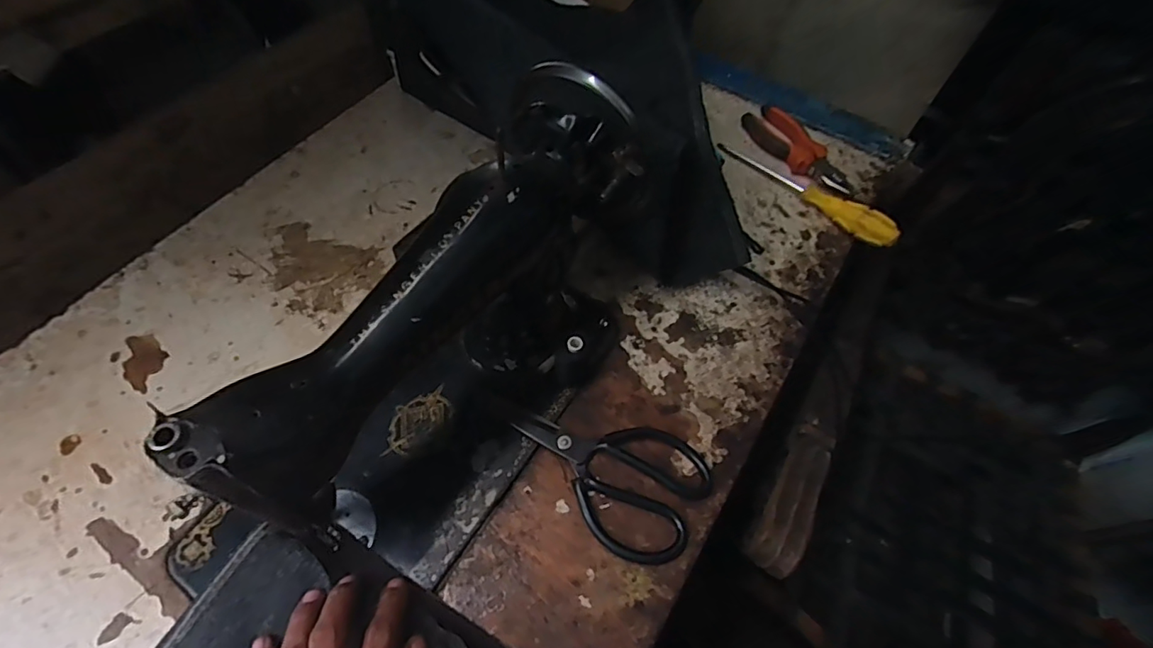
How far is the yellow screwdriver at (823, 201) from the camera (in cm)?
59.5
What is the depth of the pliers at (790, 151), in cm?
62.6
